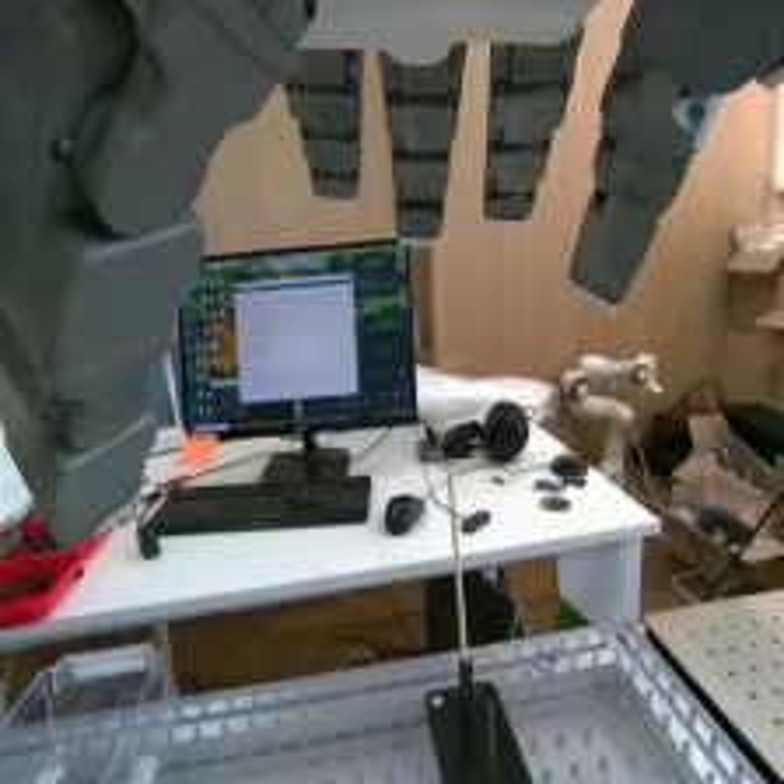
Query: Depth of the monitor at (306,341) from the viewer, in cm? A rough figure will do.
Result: around 110 cm
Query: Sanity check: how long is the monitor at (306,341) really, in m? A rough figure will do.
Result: around 0.52 m
